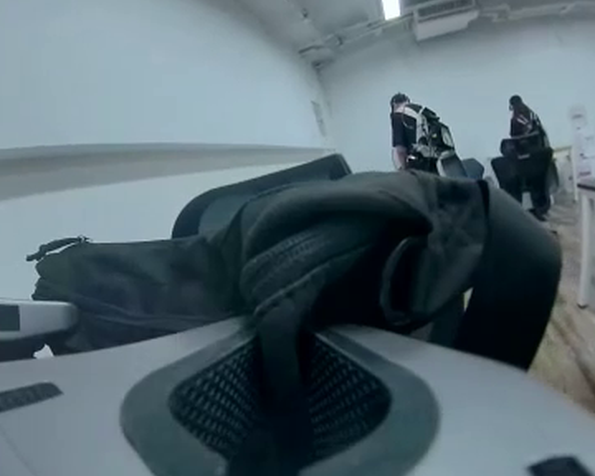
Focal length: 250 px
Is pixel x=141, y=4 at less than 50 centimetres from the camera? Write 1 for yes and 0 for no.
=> 0
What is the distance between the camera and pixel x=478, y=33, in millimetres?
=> ~2544 millimetres.
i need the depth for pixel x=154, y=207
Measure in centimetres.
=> ~120.1 centimetres.
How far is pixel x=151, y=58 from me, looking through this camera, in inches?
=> ~40.5 inches.
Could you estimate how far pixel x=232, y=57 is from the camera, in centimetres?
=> ~168.4 centimetres.
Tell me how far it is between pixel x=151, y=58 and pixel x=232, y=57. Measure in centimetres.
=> ~87.8 centimetres.
